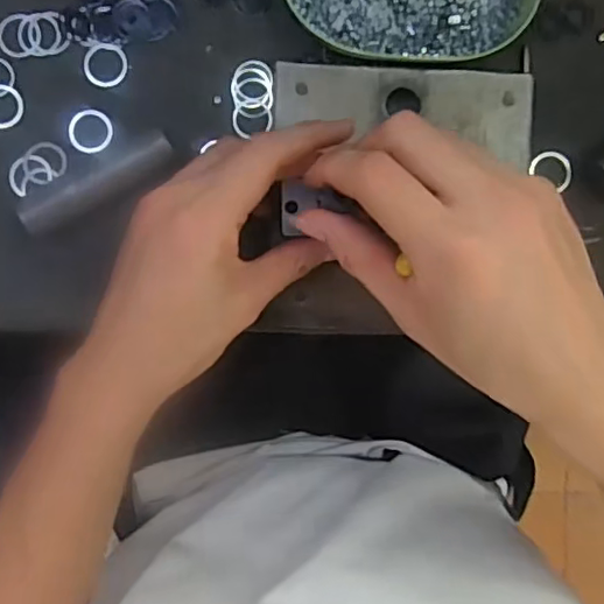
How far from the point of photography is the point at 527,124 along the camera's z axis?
15.38 inches

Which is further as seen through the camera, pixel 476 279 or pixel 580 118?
pixel 580 118

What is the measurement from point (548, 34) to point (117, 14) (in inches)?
10.17

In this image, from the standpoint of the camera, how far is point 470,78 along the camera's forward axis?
1.270 feet

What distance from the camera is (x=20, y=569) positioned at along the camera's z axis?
338 mm

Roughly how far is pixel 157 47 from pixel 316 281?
16.7cm

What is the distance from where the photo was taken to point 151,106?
393 mm

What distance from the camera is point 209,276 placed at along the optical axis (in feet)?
1.023

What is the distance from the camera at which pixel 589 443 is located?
298 millimetres

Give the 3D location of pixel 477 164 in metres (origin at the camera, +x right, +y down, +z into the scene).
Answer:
(0.070, -0.055, 0.273)

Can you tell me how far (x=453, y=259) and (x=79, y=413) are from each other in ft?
0.622

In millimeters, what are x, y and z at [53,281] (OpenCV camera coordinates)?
(-151, -13, 409)

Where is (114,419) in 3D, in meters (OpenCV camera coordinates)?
(-0.088, 0.054, 0.323)

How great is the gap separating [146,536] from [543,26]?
1.402ft

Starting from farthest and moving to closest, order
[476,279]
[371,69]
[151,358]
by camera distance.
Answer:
[371,69] → [151,358] → [476,279]

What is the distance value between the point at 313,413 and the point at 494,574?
0.204 meters

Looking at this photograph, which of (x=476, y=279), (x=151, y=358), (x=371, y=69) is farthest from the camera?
(x=371, y=69)

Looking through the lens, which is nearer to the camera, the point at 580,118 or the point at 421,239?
the point at 421,239

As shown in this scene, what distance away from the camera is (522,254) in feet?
0.853

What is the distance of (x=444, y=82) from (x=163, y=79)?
164mm

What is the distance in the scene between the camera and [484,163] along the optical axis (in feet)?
0.900

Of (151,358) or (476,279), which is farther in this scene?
(151,358)

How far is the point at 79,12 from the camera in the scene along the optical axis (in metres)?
0.384
